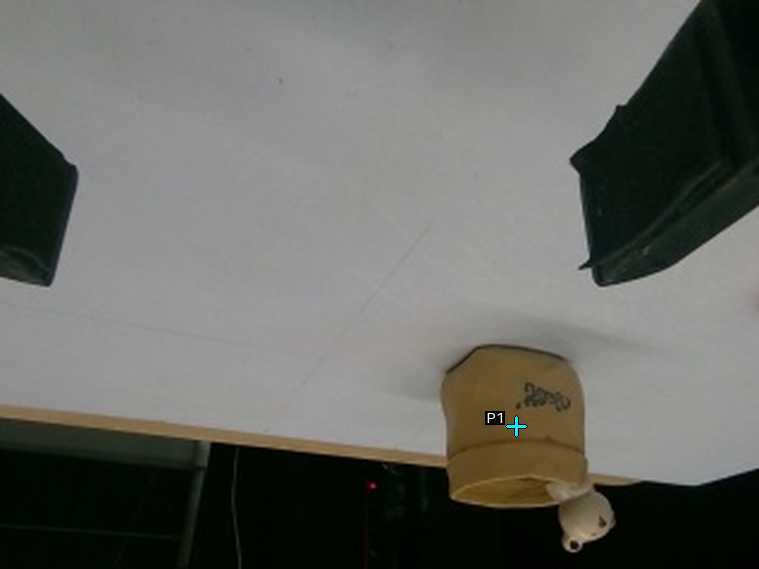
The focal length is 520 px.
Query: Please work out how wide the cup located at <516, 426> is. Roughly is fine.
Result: The span of the cup located at <516, 426> from edge to edge is 78mm.
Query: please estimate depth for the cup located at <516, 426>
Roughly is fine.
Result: From where the picture was taken, the cup located at <516, 426> is about 278mm away.
